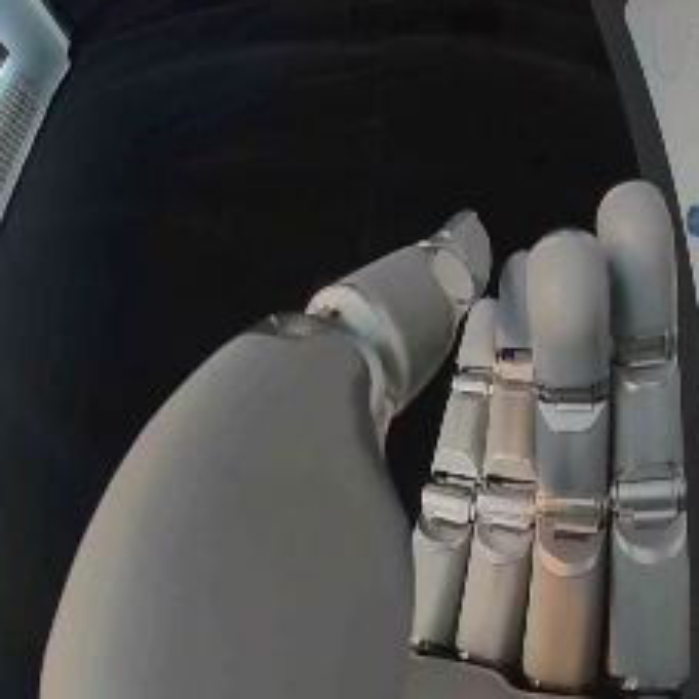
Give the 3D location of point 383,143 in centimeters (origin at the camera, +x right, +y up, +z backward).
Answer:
(5.4, 27.9, -67.7)

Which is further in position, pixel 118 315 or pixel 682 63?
pixel 118 315

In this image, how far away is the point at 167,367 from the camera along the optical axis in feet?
2.281

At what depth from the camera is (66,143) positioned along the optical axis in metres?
1.085

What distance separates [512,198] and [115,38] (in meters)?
1.369

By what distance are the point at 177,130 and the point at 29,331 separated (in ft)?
1.790

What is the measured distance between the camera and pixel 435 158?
2.093 feet

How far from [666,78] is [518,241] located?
330 millimetres

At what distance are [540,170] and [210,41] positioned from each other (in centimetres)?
84.2

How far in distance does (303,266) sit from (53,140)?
111.3 centimetres

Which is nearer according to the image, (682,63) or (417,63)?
(682,63)

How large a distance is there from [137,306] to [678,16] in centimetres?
85.6

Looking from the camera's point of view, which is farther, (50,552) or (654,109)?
(50,552)

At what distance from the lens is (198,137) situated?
83.9 centimetres

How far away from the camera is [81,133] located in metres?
1.060

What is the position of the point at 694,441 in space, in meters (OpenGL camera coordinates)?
(0.240, -0.046, -0.226)

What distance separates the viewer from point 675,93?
230 mm

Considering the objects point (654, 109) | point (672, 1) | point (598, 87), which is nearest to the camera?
point (672, 1)

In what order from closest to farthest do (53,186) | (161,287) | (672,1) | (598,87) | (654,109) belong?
(672,1), (654,109), (598,87), (161,287), (53,186)

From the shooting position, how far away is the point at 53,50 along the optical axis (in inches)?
49.52

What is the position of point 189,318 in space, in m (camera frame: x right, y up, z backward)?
(-0.279, 0.047, -0.705)

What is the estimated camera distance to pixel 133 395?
2.322ft

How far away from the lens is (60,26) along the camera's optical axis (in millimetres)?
1247
